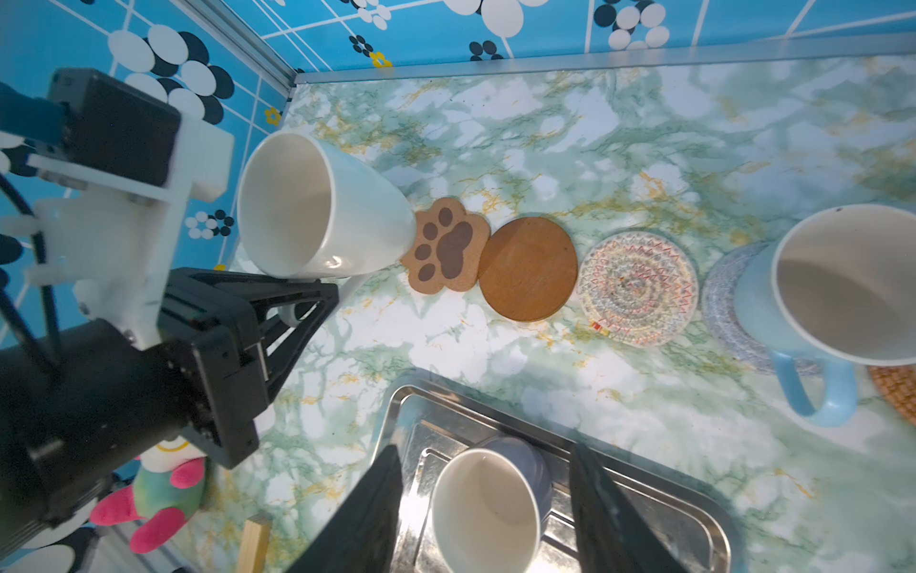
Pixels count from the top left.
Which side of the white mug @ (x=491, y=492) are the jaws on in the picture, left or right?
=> left
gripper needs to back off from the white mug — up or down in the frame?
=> up
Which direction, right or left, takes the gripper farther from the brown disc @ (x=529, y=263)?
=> left
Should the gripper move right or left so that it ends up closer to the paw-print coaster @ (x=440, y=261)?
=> left
